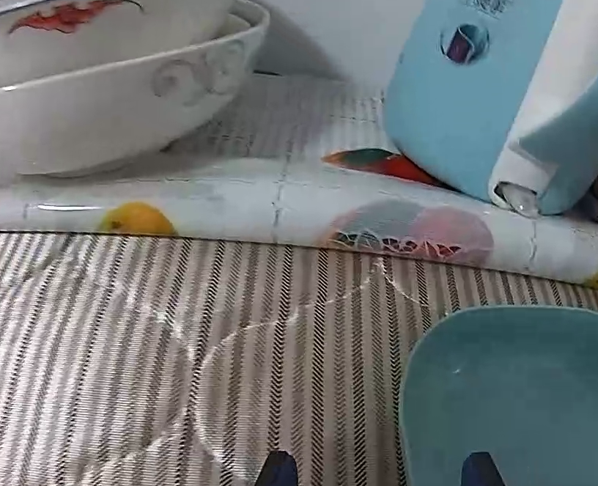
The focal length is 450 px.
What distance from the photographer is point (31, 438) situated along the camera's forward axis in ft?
0.454

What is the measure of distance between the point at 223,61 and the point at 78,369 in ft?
0.467

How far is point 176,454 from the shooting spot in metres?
0.142

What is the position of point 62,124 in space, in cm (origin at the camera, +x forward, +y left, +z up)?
(16.8, 10.0, 5.4)

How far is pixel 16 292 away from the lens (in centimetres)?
18.1

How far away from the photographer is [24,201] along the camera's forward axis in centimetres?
19.2

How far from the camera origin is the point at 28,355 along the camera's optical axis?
16.1 centimetres

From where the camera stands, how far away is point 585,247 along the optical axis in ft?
0.662

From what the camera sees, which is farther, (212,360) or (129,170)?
(129,170)

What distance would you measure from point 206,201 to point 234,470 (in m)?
0.112

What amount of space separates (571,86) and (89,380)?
22.3 centimetres

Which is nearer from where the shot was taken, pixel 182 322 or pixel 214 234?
pixel 182 322

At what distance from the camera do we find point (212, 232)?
200mm

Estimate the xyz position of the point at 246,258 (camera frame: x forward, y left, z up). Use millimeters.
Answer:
(205, 24, -7)

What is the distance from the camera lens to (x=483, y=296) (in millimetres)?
206

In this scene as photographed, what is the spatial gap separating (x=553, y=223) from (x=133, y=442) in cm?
21.8
